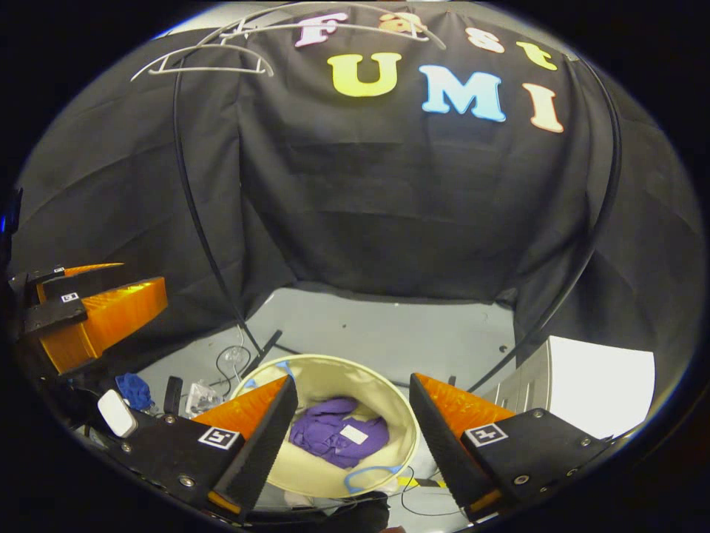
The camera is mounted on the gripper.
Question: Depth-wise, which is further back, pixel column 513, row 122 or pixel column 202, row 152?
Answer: pixel column 202, row 152

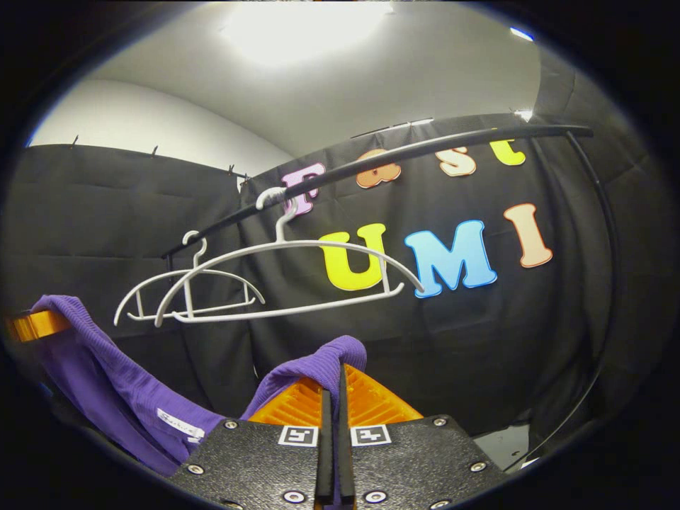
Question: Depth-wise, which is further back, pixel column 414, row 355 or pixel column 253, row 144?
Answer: pixel column 253, row 144

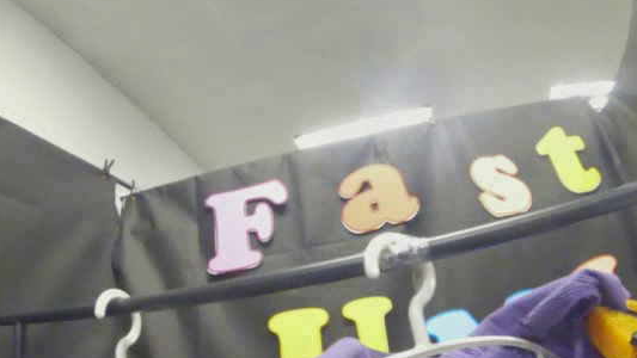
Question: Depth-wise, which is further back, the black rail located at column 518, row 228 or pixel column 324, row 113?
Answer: pixel column 324, row 113

